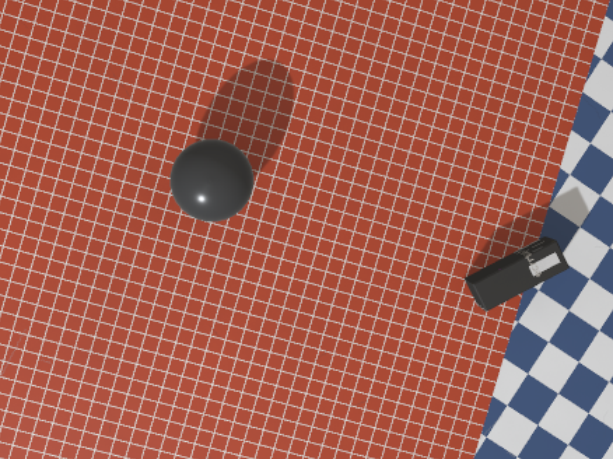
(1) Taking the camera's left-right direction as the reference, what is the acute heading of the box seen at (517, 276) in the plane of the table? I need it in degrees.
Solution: 27
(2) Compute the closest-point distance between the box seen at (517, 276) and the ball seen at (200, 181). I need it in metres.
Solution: 0.126
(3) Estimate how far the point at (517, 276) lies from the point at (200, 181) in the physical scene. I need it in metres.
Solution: 0.174
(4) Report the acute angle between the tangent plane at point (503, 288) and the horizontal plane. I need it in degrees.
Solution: 0
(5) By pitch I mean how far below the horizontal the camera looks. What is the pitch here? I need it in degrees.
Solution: 84
